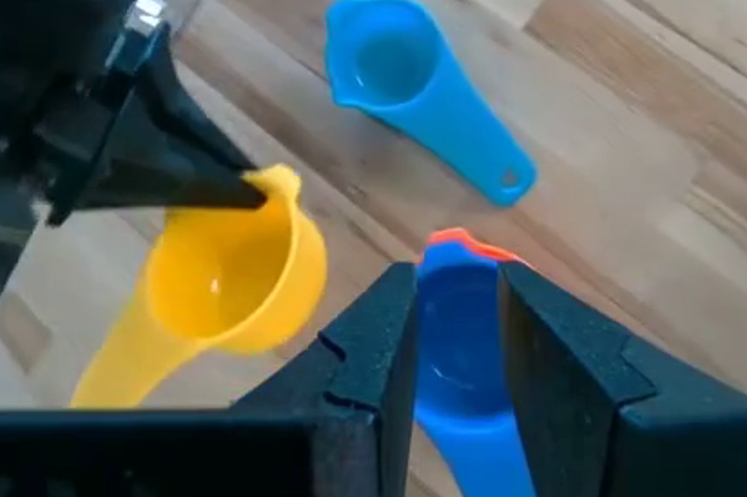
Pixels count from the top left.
Input: Tapping the glossy round yellow cup at pixel 232,282 on its right edge sends it which way, away from the centre or toward the centre of the image?
Output: away from the centre
Input: With y measured upward from the image's bottom edge, is the y of the glossy round yellow cup at pixel 232,282 greater than the y of the blue cup at pixel 397,77?
Output: no
Input: Of the blue cup at pixel 397,77 or the glossy round yellow cup at pixel 232,282, which one would someone be wrong to call the one on the left in this photo?
Output: the blue cup
